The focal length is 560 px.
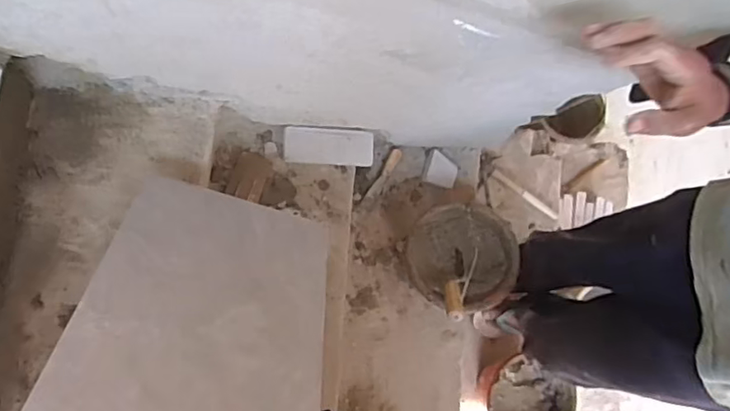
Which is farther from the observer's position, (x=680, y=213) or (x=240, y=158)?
(x=240, y=158)

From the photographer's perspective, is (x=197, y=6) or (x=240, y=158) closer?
(x=197, y=6)

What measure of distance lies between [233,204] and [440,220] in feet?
1.898

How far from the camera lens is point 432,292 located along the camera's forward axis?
4.312 ft

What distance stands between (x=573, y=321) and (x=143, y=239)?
791 mm

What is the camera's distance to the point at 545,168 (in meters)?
1.738

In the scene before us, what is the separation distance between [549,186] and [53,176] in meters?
1.359

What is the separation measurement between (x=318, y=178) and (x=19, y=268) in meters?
0.624

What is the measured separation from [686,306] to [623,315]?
0.109m

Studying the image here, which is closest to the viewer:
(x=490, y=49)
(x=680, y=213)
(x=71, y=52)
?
(x=71, y=52)

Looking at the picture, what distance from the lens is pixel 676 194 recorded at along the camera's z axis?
40.85 inches

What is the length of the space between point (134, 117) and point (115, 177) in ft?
0.375

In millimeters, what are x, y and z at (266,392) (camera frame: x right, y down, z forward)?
(-130, 239, 704)

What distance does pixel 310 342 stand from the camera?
2.539 feet

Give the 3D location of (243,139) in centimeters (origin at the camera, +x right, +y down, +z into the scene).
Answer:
(-26.3, -14.1, 117.2)

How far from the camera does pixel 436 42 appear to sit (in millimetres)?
736

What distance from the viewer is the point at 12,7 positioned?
543mm

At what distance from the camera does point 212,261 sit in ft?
2.636

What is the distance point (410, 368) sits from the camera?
1.423 metres

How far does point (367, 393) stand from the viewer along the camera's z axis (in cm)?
138.7

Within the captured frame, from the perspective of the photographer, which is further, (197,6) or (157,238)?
(157,238)

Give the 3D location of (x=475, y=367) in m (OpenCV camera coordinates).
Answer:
(0.291, 0.449, 1.616)

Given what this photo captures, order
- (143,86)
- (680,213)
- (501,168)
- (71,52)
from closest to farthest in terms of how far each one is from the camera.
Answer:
(71,52), (143,86), (680,213), (501,168)
